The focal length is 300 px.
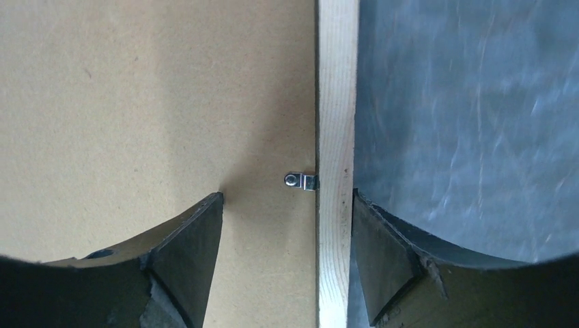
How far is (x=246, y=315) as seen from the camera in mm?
180

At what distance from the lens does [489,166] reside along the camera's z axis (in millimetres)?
150

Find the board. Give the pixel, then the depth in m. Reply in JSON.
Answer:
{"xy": [150, 102], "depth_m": 0.141}

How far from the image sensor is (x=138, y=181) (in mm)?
154

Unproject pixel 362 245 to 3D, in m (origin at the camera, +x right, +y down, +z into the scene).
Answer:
(0.030, 0.033, 0.120)

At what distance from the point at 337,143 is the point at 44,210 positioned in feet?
0.552

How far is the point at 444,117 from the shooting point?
144 mm

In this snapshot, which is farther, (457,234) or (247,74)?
(457,234)

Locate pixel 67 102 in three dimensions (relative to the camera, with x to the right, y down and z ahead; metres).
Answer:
(-0.109, -0.031, 0.145)

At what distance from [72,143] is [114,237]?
56mm

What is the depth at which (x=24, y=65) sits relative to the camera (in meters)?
0.142

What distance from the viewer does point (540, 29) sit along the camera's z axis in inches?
5.07

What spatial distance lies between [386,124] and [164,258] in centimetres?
11.6

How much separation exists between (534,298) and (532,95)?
135 mm

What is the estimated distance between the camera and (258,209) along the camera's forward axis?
156 mm

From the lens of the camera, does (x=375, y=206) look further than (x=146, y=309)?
Yes

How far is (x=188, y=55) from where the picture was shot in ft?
0.433

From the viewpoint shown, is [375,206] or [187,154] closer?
[375,206]
